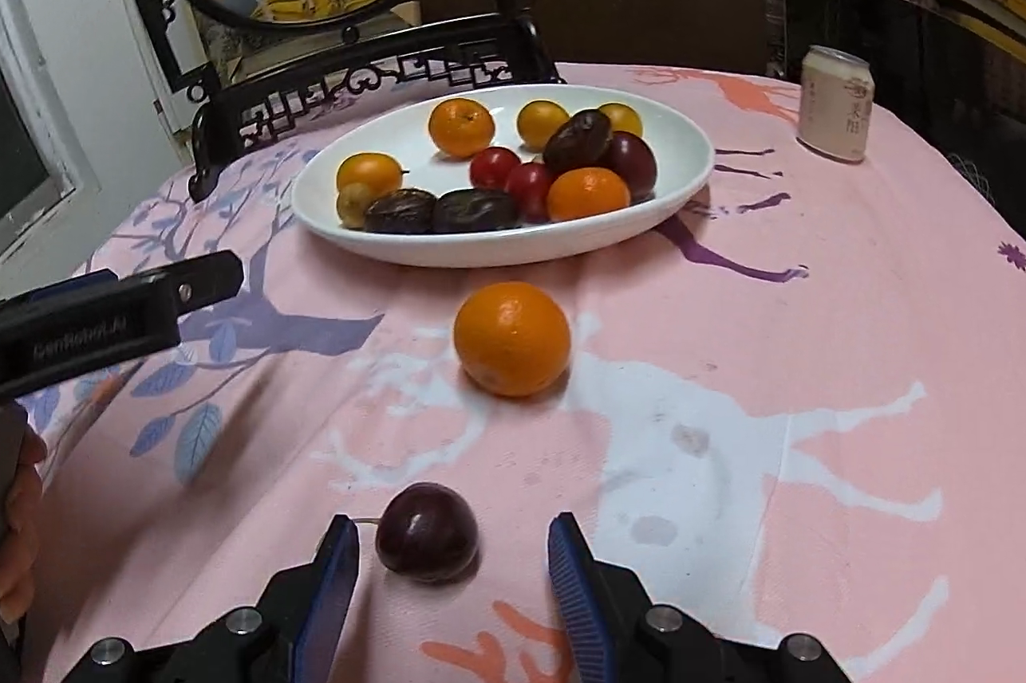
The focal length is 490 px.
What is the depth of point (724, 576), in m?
0.12
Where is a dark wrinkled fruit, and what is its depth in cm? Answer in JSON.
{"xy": [581, 143], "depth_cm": 20.2}
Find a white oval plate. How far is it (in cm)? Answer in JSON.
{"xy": [683, 150], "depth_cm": 24.8}
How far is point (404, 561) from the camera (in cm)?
12.5
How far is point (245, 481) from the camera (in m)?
0.18
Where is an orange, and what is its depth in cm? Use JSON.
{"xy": [510, 329], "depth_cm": 15.6}
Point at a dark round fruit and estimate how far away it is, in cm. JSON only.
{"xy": [425, 538], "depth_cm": 12.3}
